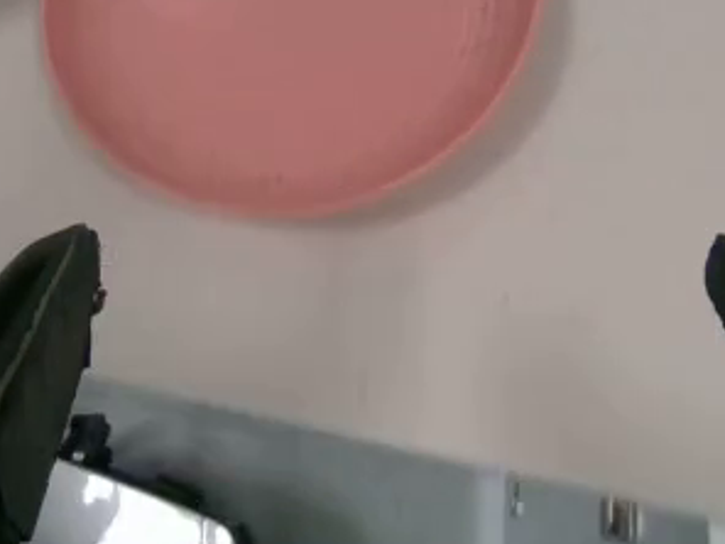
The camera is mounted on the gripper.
what is distance of pixel (424,420) to the camera
Round it. Answer in a sentence.
Relative to the camera, pixel (424,420) sits at a depth of 26 cm.

what is distance of pixel (495,211) to the camera
Round it. Answer in a sentence.
Relative to the camera, pixel (495,211) sits at a depth of 28 cm.

what is distance of pixel (459,324) to the camera
Round it. Answer in a sentence.
Relative to the camera, pixel (459,324) sits at a depth of 27 cm.

what is distance of pixel (483,339) to the camera
Round it. Answer in a sentence.
Relative to the camera, pixel (483,339) sits at a depth of 27 cm.

what is distance of pixel (586,393) to the camera
Round it. Answer in a sentence.
Relative to the camera, pixel (586,393) sits at a depth of 26 cm.

what is distance of pixel (669,123) to the camera
Round it. Answer in a sentence.
Relative to the camera, pixel (669,123) sits at a depth of 29 cm.

What distance is pixel (140,121) from the camera at? Round it. Answer in a sentence.
Pixel (140,121) lies at roughly 30 cm from the camera.

